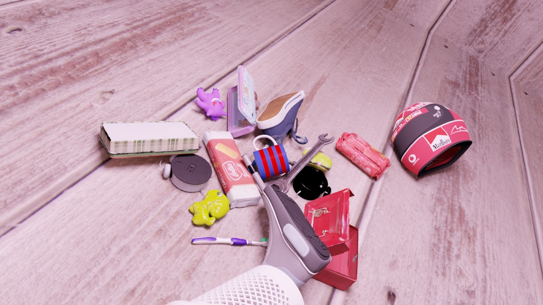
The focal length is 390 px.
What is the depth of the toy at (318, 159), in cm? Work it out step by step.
Edge pixels: (302, 152), (332, 165)
True size ~ 9.1 cm
Apparent size = sqrt((332 - 302)**2 + (165 - 152)**2) = 33 px
Distance = focal length * true size / apparent size = 390 * 9.1 / 33 = 107.5 cm
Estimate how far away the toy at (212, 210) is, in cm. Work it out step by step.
Edge pixels: (192, 223), (226, 195)
True size ~ 9.6 cm
Apparent size = sqrt((226 - 192)**2 + (223 - 195)**2) = 44 px
Distance = focal length * true size / apparent size = 390 * 9.6 / 44 = 85.1 cm
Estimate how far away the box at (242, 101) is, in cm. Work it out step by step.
Edge pixels: (242, 65), (242, 135)
True size ~ 19.7 cm
Apparent size = 135 - 65 = 70 px
Distance = focal length * true size / apparent size = 390 * 19.7 / 70 = 109.8 cm
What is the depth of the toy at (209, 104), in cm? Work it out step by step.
Edge pixels: (214, 88), (214, 120)
True size ~ 9.2 cm
Apparent size = 120 - 88 = 32 px
Distance = focal length * true size / apparent size = 390 * 9.2 / 32 = 112.1 cm
